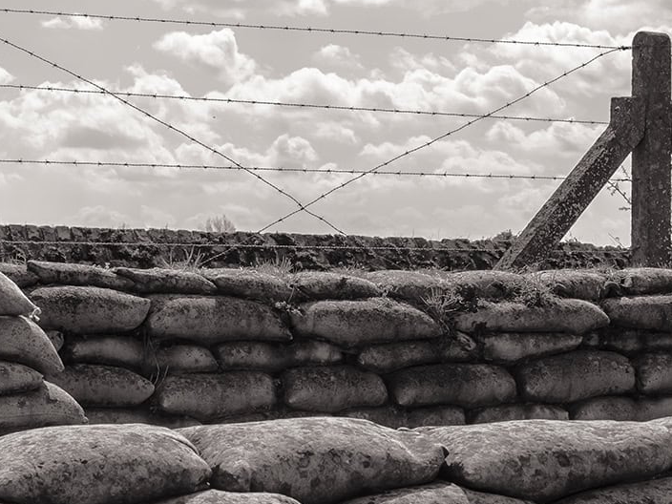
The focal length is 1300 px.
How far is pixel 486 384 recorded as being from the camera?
6.52 metres

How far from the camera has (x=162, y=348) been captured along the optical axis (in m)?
5.99

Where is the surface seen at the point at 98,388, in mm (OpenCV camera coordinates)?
(-1063, 614, 5798)

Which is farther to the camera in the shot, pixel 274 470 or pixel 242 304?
pixel 242 304

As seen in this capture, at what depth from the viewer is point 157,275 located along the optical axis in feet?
19.8

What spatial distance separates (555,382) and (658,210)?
1872 millimetres

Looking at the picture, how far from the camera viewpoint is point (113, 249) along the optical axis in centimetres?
699

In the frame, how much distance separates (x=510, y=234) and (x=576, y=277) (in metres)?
1.99

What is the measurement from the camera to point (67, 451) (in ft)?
9.89

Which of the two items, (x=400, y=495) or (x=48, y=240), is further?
(x=48, y=240)

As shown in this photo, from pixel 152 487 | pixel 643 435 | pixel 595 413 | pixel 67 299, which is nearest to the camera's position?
pixel 152 487

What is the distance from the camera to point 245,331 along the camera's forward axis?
604 cm

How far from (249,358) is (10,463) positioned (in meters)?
3.08

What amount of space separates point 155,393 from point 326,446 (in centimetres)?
277

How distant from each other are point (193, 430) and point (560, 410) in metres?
3.63

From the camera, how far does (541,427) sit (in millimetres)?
3592

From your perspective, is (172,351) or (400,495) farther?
(172,351)

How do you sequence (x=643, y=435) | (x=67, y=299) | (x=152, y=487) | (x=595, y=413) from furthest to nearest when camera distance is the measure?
(x=595, y=413) > (x=67, y=299) > (x=643, y=435) > (x=152, y=487)

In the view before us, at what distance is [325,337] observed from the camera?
20.3 ft

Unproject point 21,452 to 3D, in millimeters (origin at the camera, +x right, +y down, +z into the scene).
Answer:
(-742, 474, 3049)

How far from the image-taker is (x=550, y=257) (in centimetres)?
893

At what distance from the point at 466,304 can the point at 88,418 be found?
2.01m

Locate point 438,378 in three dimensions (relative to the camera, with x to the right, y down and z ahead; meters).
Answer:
(0.51, 0.62, 6.41)
